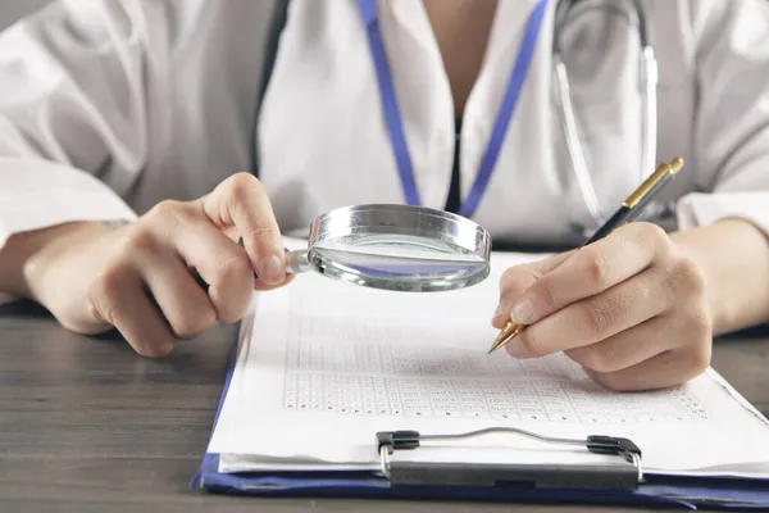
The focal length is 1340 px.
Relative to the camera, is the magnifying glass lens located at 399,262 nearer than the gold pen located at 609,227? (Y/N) Y
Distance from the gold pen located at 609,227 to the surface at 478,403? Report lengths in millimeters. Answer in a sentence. Taking depth into account, the surface at 478,403 and the gold pen located at 609,227 are 120 mm apart.
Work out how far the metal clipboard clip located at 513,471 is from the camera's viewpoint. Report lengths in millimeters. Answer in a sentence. Relative to the camera, the metal clipboard clip located at 513,471 sits at a depth of 510 mm.
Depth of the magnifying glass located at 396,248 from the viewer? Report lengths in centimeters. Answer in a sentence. The magnifying glass located at 396,248 sits 53.4 cm from the camera.
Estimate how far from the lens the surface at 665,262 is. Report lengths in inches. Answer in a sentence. Along the camera's viewing axis, the surface at 665,262 is 23.9 in out.
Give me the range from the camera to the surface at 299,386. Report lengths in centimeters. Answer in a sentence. The camera sees the surface at 299,386 at a depth of 58.0 cm.
